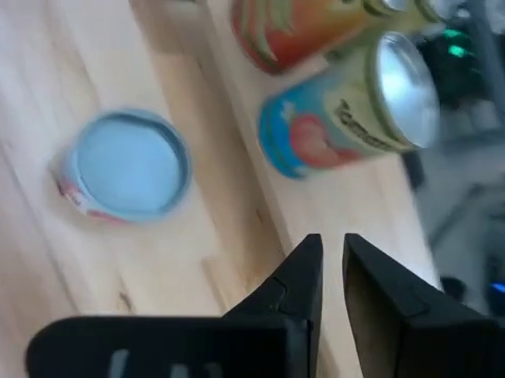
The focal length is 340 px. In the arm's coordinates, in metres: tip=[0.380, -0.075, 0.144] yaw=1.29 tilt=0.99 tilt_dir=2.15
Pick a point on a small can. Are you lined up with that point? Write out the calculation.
Small can: at (286, 29)
Where the gripper would land if lowered straight down: (147, 274)
Offset right in the picture ≈ 0.029 m
Offset up in the picture ≈ 0.148 m
Picture right, in the arm's axes = (cos(yaw), sin(yaw)) = (cos(1.29), sin(1.29)) = (0.277, 0.961)
Picture up, in the arm's axes = (-sin(yaw), cos(yaw)) = (-0.961, 0.277)
Move = offset right × picture right + offset up × picture up = 0.029 × (0.277, 0.961) + 0.148 × (-0.961, 0.277) = (-0.134, 0.069) m
Target = tip + move = (0.380, -0.075) + (-0.134, 0.069) = (0.246, -0.006) m
Length of the move = √((-0.134)² + 0.069²) = 0.151 m
Lined up (within 0.02 m)? 0.151 ≥ 0.02, so no
